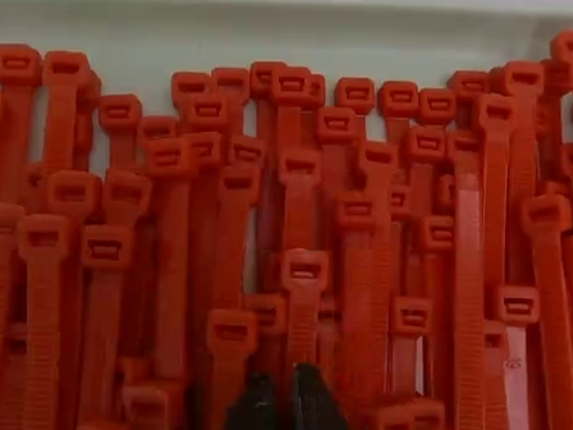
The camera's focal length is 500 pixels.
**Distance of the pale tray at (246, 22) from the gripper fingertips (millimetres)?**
approx. 88 millimeters

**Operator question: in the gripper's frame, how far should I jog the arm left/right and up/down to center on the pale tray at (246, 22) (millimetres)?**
left 9 millimeters / up 61 millimeters

